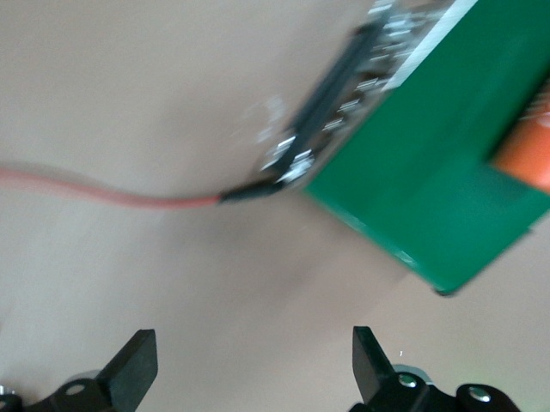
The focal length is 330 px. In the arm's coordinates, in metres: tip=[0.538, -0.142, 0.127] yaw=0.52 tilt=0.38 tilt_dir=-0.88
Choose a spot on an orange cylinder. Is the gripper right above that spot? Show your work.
Orange cylinder: at (528, 149)
Going straight down, the gripper lands at: (254, 211)
Offset right in the image ≈ 0.168 m
Offset up in the image ≈ 0.070 m
Image right, in the arm's axes = (cos(yaw), sin(yaw)) = (cos(0.52), sin(0.52)) = (0.868, 0.497)
Image up, in the arm's axes = (-sin(yaw), cos(yaw)) = (-0.497, 0.868)
Move = offset right × image right + offset up × image up = 0.168 × (0.868, 0.497) + 0.070 × (-0.497, 0.868) = (0.111, 0.144) m
Target = tip + move = (0.538, -0.142) + (0.111, 0.144) = (0.649, 0.002) m
Distance to move = √(0.111² + 0.144²) = 0.182 m
Lined up (within 0.02 m)? 0.182 ≥ 0.02, so no
